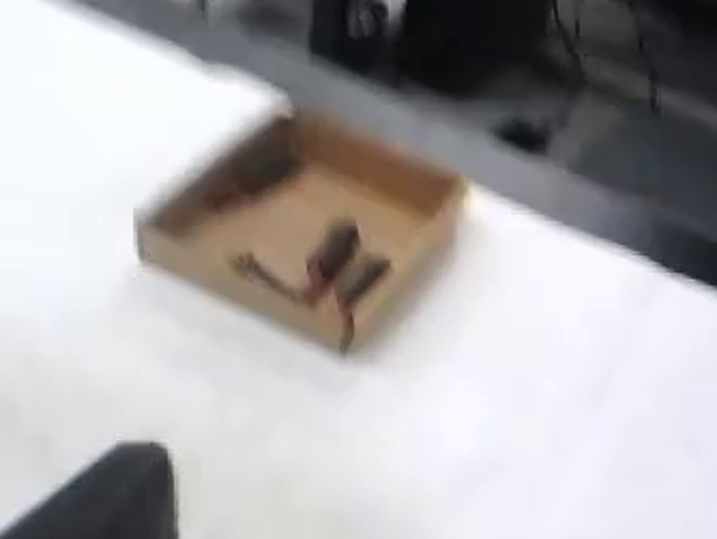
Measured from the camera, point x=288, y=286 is 26 inches away.
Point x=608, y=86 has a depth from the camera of 83 inches.
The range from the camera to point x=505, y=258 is 28 inches.
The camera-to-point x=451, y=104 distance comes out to 79 inches.
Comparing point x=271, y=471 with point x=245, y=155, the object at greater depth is point x=245, y=155.
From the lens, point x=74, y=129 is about 30 inches away.
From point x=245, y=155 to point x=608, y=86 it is 60 inches.
